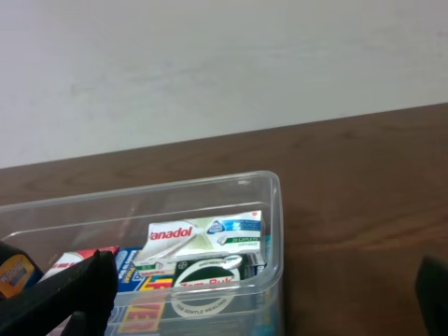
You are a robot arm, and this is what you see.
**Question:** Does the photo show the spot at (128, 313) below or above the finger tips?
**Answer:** below

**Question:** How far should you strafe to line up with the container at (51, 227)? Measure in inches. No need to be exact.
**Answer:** left by 10

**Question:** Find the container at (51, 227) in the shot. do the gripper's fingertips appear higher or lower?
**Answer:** lower

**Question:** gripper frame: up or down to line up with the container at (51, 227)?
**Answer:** down

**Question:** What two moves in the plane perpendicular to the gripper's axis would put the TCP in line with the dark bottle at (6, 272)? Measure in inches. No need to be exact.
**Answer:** left by 11; down by 6

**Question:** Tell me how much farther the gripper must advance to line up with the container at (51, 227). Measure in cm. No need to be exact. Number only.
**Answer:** 21

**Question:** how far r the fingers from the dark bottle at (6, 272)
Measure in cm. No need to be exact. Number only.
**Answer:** 35

